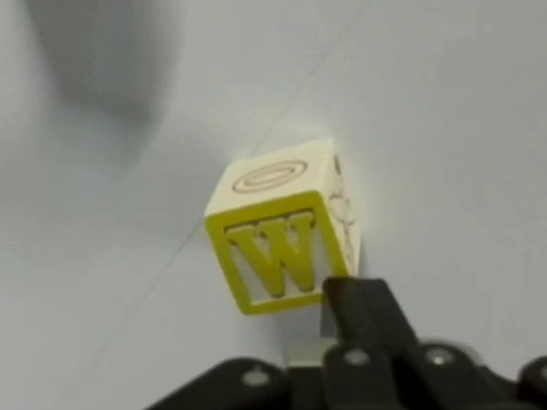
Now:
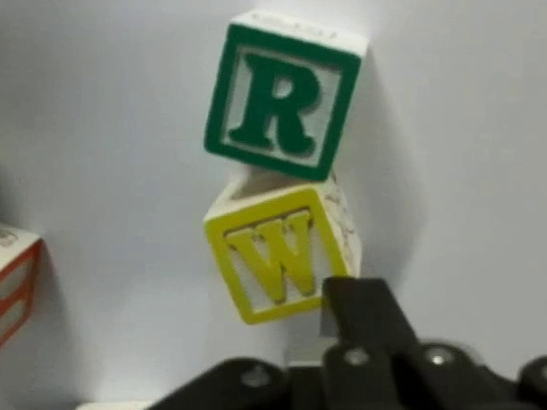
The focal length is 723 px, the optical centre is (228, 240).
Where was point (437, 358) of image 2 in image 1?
on the gripper
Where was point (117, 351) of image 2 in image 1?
out of view
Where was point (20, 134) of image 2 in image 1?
out of view
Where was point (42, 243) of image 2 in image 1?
out of view
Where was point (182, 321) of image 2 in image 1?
out of view
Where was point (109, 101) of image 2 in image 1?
out of view
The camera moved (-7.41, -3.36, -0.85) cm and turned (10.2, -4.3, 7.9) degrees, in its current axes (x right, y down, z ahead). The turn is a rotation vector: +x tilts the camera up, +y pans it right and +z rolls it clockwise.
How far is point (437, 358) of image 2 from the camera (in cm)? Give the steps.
In image 1: it moves with the camera, so can't triangulate
Estimated depth: about 12.7 cm
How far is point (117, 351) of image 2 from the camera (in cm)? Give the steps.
In image 1: out of view, so can't triangulate
Estimated depth: about 23.6 cm
